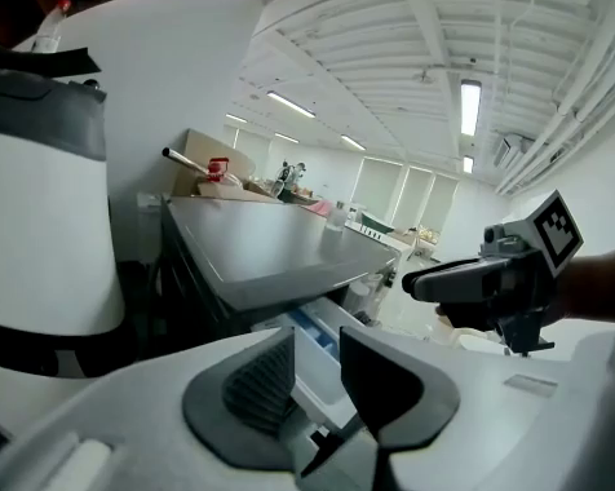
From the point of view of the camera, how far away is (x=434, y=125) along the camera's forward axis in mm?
2785

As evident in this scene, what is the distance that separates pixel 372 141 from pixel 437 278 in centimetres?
556.6

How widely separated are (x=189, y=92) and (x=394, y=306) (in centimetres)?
326.6

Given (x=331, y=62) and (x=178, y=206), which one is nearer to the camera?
(x=178, y=206)

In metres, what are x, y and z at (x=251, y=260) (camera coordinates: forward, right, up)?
(0.309, -0.091, -0.024)

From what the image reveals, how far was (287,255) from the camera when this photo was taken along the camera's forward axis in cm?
36.6

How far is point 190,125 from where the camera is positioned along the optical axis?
3.869 ft

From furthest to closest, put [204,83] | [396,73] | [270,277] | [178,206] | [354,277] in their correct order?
[396,73]
[204,83]
[178,206]
[354,277]
[270,277]

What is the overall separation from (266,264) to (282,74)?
12.102 feet

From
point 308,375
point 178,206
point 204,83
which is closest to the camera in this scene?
point 308,375

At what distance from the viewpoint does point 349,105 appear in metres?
3.170

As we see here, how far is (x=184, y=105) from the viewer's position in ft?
3.479

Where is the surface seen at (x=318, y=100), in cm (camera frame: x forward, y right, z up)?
(336.7, 20.2, 295.4)

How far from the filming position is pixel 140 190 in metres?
1.131

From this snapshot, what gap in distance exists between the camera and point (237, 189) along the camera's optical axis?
936 mm

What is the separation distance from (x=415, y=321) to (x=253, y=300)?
9.028ft

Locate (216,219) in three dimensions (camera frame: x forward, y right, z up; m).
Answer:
(0.442, -0.218, 0.062)

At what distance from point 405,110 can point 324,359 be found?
12.771 ft

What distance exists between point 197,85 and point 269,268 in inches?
61.65

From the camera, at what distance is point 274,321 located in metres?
0.260

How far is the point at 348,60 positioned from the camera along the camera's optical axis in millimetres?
1860

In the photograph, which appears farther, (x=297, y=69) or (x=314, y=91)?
(x=314, y=91)

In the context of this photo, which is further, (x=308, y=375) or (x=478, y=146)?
(x=478, y=146)
